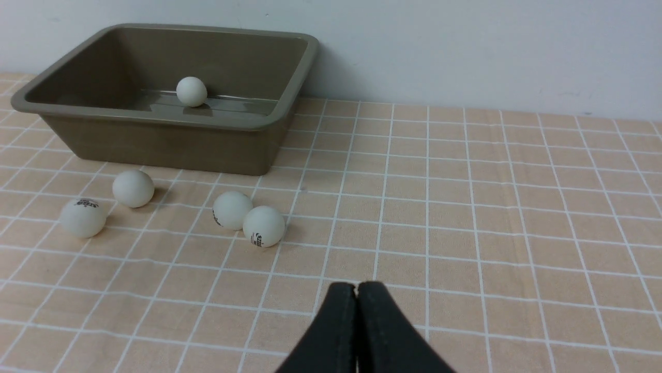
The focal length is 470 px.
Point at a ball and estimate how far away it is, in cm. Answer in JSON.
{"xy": [262, 220], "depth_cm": 44.1}
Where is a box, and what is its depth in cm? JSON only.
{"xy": [102, 96], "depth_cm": 61.4}
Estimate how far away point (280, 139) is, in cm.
55.9
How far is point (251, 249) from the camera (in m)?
0.462
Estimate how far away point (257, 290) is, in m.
0.426
